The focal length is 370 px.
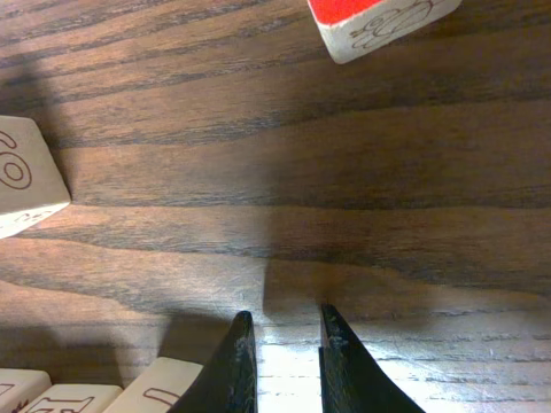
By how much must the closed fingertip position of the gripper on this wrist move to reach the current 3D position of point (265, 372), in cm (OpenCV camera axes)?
(-0.3, 1.5, 1.5)

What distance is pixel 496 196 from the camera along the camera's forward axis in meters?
0.088

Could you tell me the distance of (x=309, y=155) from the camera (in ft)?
0.320

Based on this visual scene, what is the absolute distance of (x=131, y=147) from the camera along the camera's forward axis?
0.110 meters

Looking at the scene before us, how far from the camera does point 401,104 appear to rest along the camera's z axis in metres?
0.090

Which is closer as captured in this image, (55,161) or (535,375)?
(535,375)

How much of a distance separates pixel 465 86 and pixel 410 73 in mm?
13

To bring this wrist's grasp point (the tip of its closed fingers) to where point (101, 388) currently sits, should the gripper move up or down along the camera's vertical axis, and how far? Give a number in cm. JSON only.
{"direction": "down", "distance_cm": 2.6}

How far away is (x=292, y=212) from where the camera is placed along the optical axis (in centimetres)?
10.1

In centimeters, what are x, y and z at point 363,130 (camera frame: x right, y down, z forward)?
(2.2, -1.9, 9.3)

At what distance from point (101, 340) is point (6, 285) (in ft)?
0.134

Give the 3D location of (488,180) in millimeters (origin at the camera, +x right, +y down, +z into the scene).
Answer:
(51, -6, 88)

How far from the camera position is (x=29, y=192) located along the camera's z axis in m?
0.104

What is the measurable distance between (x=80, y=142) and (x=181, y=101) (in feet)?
0.119

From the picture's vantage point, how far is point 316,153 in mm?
97

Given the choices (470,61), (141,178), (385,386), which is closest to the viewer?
(385,386)

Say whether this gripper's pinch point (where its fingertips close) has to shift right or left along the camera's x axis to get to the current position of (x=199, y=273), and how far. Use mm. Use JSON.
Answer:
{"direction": "left", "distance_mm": 23}

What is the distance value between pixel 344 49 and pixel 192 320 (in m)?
0.086

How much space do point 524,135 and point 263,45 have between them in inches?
2.62

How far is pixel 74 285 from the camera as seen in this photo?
122 mm

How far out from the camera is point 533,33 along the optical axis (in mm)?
81

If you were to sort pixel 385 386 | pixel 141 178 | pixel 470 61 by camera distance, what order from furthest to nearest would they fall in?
pixel 141 178 → pixel 470 61 → pixel 385 386

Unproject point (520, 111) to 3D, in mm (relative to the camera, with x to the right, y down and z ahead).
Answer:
(56, -22, 84)

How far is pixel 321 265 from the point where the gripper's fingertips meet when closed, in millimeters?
23

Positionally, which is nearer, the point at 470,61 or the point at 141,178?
the point at 470,61

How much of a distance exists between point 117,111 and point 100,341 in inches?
2.95

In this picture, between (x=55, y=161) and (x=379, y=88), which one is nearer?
(x=379, y=88)
